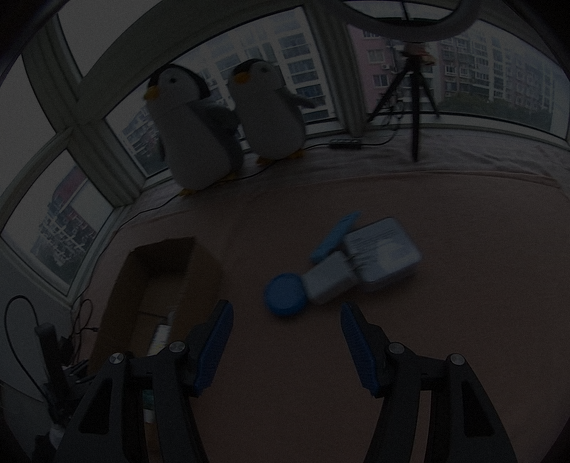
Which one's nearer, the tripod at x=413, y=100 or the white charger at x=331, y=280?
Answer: white charger
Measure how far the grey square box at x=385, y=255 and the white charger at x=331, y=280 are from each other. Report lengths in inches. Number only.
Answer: 2.4
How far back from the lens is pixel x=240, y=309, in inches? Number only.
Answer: 9.9
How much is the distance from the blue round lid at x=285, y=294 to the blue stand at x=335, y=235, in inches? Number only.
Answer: 3.4
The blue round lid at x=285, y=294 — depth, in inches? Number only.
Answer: 9.0
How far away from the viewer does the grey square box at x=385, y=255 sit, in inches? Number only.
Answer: 8.2
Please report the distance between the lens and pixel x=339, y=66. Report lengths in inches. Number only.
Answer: 11.7
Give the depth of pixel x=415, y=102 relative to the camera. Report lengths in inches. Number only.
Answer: 10.3
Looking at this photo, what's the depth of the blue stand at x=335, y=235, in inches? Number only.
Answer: 9.7
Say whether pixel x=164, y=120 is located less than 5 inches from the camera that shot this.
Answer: Nope.
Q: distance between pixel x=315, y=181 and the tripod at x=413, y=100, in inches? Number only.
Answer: 9.2
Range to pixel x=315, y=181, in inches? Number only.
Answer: 14.0
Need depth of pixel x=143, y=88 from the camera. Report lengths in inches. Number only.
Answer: 14.8
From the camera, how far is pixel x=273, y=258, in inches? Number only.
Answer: 11.1
